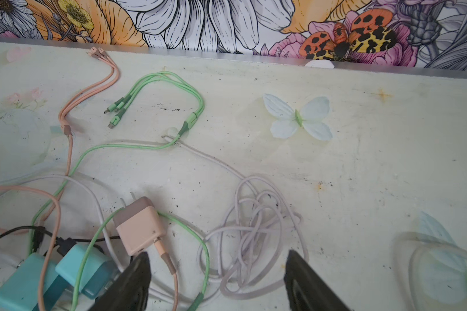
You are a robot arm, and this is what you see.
Homework: given the wrist camera view, must the robot's hand move up or down to point directly at the teal charger @ (15, 297)?
down

If you want to line up with the teal charger @ (15, 297), is it a left or a right move?
left

What is the depth gap between the gripper fingertips and the teal charger @ (15, 297), along the approach direction only?
~4.9 cm

